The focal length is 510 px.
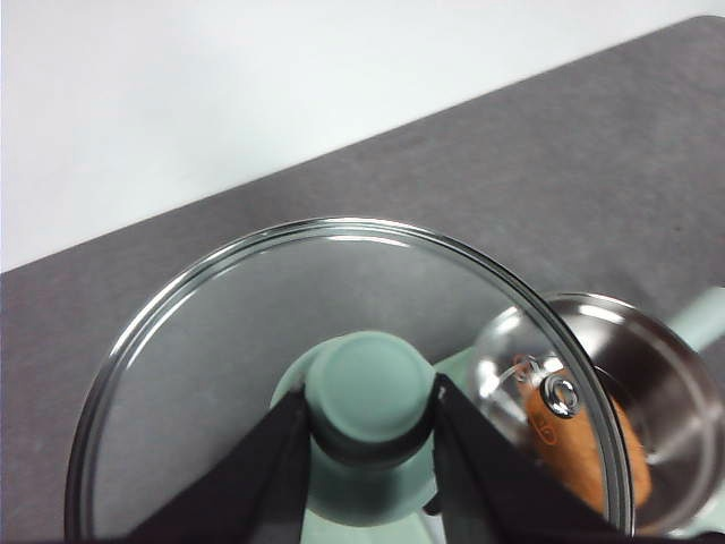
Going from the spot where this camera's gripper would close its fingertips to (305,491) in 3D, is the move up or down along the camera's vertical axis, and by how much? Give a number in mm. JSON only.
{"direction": "down", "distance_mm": 19}

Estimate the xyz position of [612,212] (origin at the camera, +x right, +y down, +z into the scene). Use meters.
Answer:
(0.268, -0.067, 0.574)

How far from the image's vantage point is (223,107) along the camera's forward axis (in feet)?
1.705

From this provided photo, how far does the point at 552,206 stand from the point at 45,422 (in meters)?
0.547

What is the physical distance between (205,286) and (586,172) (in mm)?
545

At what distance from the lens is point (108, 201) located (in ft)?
1.777

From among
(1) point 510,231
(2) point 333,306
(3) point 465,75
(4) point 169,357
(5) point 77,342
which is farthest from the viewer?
(3) point 465,75

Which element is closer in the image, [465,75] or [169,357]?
[169,357]

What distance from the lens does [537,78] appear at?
698 millimetres

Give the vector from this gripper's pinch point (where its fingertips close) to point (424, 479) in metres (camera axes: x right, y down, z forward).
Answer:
(0.012, 0.020, 0.001)

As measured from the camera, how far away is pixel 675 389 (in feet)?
1.092

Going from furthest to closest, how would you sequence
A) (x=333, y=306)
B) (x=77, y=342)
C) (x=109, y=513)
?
(x=77, y=342), (x=333, y=306), (x=109, y=513)

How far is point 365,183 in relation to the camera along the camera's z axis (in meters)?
0.598

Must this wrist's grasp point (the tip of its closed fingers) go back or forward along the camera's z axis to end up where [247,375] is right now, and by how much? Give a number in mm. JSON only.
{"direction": "forward", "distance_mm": 55}

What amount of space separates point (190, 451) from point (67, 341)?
0.411m

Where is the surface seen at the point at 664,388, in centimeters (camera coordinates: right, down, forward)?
(19.2, 7.6, 33.8)

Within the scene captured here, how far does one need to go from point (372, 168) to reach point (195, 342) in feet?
1.531

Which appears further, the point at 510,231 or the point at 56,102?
the point at 510,231

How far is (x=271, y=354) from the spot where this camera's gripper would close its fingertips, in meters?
0.069

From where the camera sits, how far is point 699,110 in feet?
2.173

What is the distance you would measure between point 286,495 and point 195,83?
474mm

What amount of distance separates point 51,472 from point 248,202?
32.0 cm

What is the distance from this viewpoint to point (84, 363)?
1.605 ft

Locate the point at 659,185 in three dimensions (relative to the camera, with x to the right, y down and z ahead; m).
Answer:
(0.332, -0.100, 0.594)

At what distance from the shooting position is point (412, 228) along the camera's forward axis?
18.5 cm

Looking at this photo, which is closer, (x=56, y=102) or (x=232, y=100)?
(x=56, y=102)

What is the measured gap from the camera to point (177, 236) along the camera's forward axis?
56.9cm
